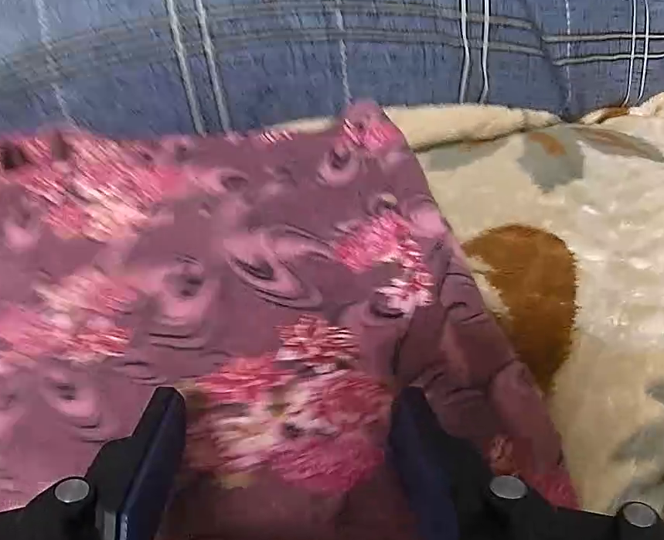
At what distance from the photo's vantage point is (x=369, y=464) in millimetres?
120

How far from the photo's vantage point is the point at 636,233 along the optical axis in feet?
0.575

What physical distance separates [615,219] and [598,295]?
0.052 metres

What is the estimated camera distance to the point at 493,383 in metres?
0.132

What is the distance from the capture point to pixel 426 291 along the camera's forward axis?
0.159 meters

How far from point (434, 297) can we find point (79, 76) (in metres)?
0.208

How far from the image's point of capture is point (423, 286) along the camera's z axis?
16.1 centimetres

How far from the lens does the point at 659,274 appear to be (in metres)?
0.154

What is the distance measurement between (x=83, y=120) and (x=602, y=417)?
267 mm

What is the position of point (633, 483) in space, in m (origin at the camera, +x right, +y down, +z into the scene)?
(0.086, 0.058, 0.104)

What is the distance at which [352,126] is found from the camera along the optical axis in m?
0.220

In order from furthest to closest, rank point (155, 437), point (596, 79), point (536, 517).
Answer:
point (596, 79) → point (155, 437) → point (536, 517)

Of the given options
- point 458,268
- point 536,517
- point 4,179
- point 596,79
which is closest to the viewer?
point 536,517

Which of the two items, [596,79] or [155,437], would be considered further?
[596,79]

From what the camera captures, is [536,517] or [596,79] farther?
[596,79]

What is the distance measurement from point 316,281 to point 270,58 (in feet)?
0.428

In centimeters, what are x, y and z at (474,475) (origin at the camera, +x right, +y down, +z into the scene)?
(2.8, 3.9, 8.3)

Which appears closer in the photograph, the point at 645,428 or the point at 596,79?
the point at 645,428

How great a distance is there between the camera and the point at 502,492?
0.248ft

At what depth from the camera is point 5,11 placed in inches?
7.25

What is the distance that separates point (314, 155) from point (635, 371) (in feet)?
0.530

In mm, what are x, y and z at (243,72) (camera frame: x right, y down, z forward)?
(-44, -103, 231)

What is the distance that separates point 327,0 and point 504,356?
189mm
